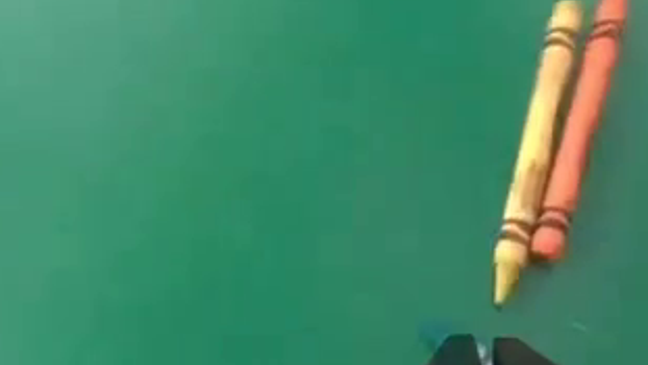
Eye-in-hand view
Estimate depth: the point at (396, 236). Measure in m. about 0.184 metres
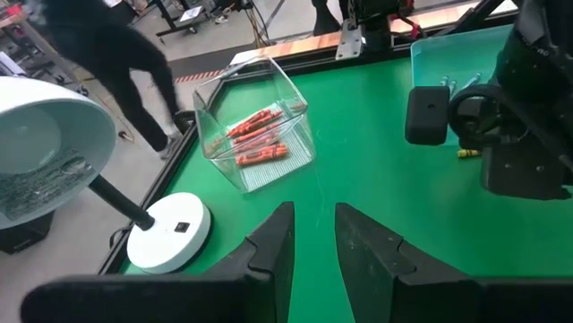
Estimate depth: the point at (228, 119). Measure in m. about 0.615 metres
